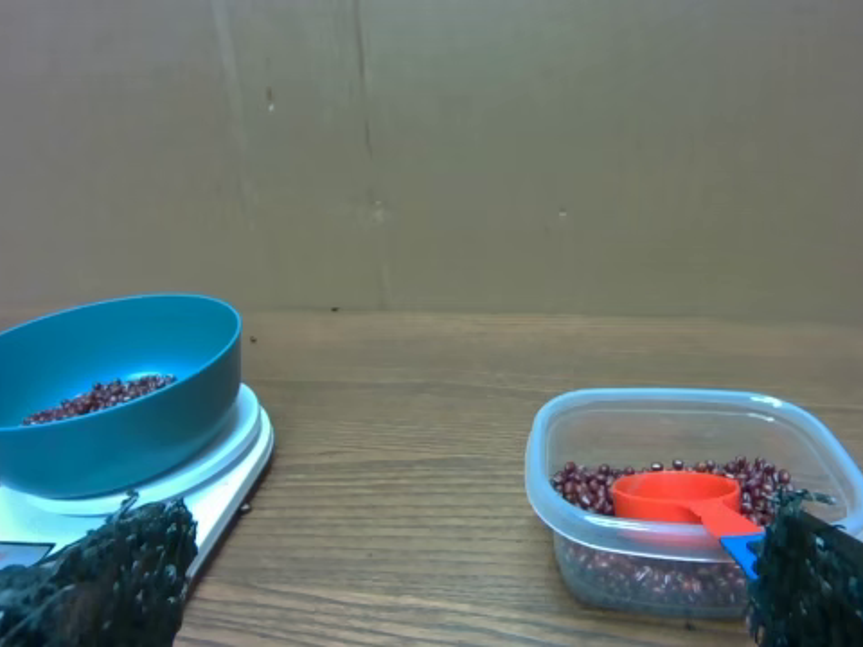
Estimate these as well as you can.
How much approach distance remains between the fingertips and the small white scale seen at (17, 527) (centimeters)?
About 17.9 centimeters, forward only.
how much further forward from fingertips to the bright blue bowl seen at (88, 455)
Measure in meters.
Close to 0.170 meters.
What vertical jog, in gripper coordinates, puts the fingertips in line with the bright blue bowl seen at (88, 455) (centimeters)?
It's 11.6 centimeters down in the gripper's frame.
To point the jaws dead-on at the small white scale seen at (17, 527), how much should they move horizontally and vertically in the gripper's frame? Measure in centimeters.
Shift 26.8 centimeters left and 17.4 centimeters down.
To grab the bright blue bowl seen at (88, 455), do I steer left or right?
My answer: left.
